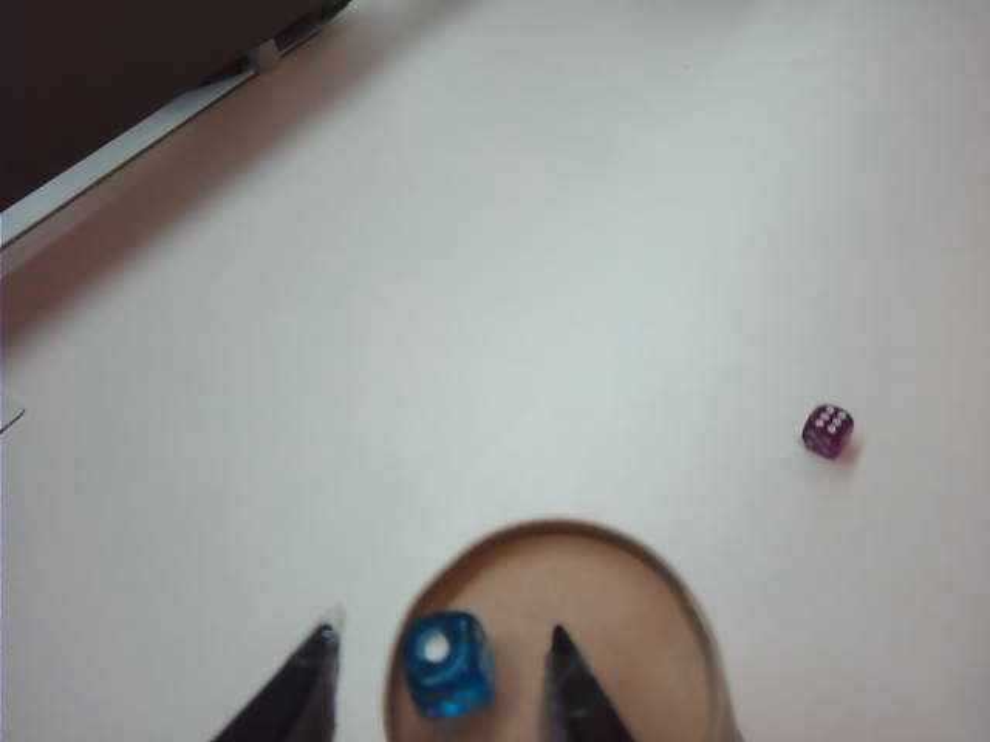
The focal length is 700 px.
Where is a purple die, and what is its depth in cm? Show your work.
Pixel: (826, 432)
Edge pixels: (816, 452), (839, 406)
Span in the image = sqrt((839 - 816)**2 + (452 - 406)**2) = 51 px
Real span ~ 1.6 cm
Distance from the camera = focal length * real span / span in the image = 700 * 1.6 / 51 = 22.0 cm
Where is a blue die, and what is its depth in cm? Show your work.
Pixel: (449, 665)
Edge pixels: (406, 674), (488, 653)
Span in the image = sqrt((488 - 406)**2 + (674 - 653)**2) = 85 px
Real span ~ 1.3 cm
Distance from the camera = focal length * real span / span in the image = 700 * 1.3 / 85 = 10.7 cm
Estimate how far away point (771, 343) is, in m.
0.265
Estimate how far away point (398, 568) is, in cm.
23.1
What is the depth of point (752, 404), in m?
0.248
